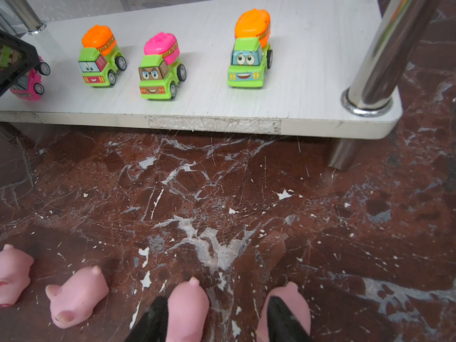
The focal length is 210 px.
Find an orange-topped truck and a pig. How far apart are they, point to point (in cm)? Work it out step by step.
Orange-topped truck: at (101, 59), depth ≈ 20.5 cm
Pig: at (75, 297), depth ≈ 16.2 cm
Offset in the image plane ≈ 19.7 cm
Depth offset = 20.5 − 16.2 = 4.3 cm
Straight-line distance = √(offset in the image plane² + depth offset²) = √(19.7² + 4.3²) = 20.2 cm
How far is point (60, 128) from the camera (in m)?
0.316
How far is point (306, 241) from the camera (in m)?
0.172
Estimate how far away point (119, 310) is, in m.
0.174
